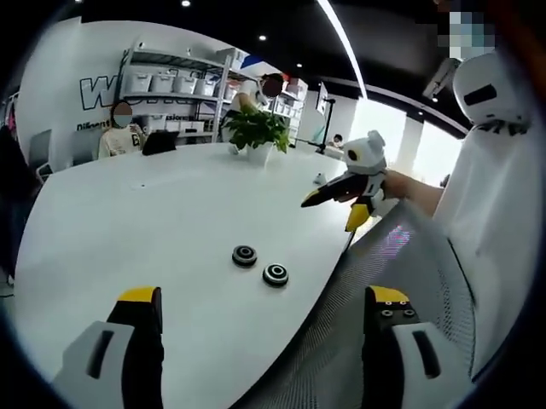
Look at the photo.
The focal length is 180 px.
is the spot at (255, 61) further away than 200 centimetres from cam yes
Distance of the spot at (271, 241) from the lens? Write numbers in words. thirty-eight centimetres
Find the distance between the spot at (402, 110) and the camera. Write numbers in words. three hundred seventy-six centimetres
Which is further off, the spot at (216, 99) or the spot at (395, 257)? the spot at (216, 99)
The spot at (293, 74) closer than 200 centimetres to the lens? no
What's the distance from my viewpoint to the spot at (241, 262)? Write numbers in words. twenty-nine centimetres
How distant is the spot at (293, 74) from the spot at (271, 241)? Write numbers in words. five hundred thirty centimetres
